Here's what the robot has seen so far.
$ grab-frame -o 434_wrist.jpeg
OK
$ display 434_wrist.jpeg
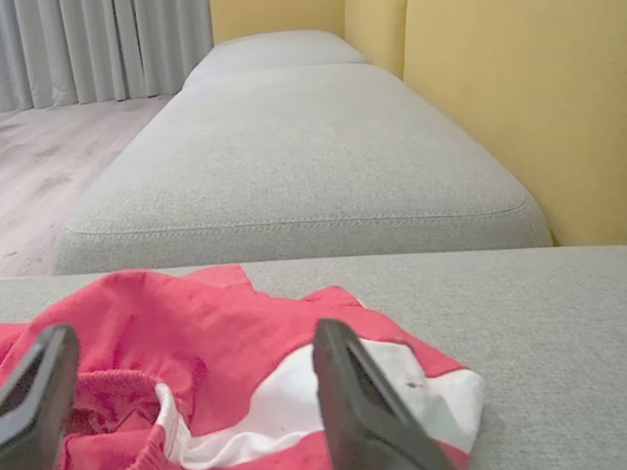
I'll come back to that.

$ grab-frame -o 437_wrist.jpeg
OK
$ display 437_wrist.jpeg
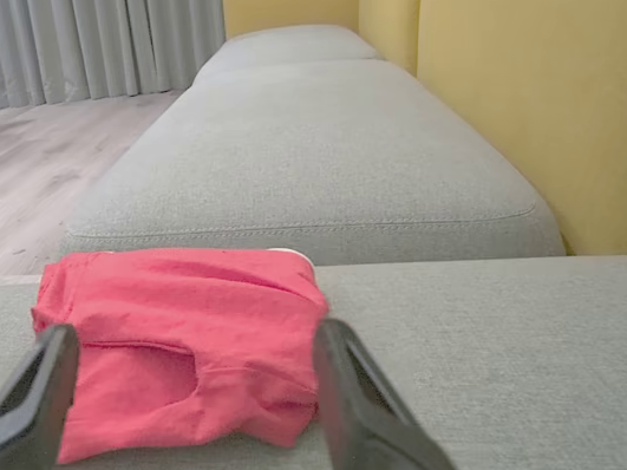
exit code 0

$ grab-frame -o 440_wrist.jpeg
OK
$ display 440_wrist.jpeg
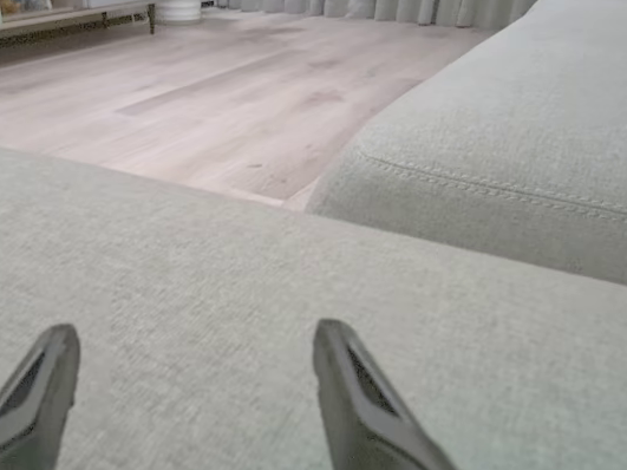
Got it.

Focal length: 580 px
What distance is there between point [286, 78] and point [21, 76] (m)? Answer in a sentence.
My estimate is 0.95 meters.
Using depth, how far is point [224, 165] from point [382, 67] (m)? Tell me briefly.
Around 1.21 meters.
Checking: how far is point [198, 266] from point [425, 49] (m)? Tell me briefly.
Close to 2.67 meters.
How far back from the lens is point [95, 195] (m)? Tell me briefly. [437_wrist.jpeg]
Roughly 0.70 meters from the viewpoint.
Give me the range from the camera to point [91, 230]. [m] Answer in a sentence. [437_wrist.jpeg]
Point [91, 230] sits about 0.63 meters away.
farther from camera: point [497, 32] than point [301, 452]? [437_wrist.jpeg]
Yes
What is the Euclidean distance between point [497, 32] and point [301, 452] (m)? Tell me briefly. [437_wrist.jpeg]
Looks like 0.84 meters.
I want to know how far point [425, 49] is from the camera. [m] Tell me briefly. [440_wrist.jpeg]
Roughly 2.70 meters from the viewpoint.
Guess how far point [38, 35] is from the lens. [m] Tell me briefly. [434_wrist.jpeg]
Somewhere near 3.41 meters.
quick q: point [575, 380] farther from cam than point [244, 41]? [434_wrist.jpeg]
No
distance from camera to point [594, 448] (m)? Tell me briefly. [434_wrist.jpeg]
0.26 meters or so.
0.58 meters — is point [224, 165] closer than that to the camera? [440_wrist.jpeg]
No
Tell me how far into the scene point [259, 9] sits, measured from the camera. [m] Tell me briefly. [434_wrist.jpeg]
Looks like 2.83 meters.
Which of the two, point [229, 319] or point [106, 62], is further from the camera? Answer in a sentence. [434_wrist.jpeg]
Point [106, 62] is the farther one.
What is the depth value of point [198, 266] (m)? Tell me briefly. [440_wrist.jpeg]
Roughly 0.19 meters from the viewpoint.
